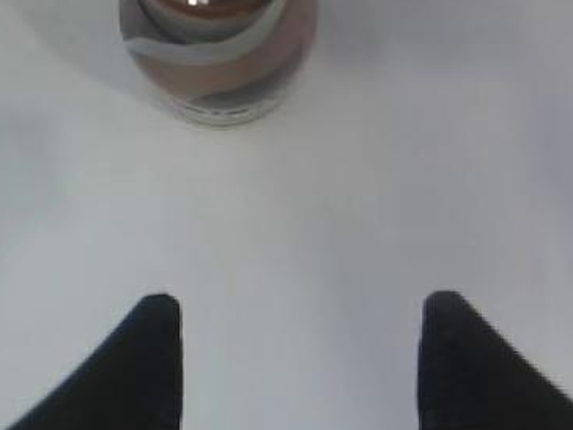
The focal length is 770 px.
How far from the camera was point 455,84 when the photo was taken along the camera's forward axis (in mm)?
301

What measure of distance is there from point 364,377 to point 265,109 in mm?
111

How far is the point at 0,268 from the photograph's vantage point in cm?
29.0

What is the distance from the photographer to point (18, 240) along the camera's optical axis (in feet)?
0.954

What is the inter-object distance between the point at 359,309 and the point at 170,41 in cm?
14.6

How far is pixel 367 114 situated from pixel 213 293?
91 millimetres

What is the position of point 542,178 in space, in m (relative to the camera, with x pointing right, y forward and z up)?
(0.100, 0.304, 0.014)

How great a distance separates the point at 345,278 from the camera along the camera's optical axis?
0.299 meters

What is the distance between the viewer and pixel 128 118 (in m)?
0.293

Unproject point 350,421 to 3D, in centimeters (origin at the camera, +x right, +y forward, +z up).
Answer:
(2.4, 29.9, -7.7)

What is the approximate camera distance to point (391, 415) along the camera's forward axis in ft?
0.984

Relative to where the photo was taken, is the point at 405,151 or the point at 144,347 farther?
the point at 405,151

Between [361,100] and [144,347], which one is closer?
[144,347]

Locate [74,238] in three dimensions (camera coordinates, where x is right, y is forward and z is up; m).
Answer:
(-0.079, 0.292, -0.009)

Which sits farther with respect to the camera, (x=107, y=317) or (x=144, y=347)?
(x=107, y=317)

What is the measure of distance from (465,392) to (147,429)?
0.128 feet

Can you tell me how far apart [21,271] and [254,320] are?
0.289 feet

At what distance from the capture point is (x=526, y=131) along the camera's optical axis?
303mm

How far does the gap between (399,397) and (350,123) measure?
105 millimetres

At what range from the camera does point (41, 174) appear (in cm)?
29.1

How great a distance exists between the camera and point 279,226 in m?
0.297
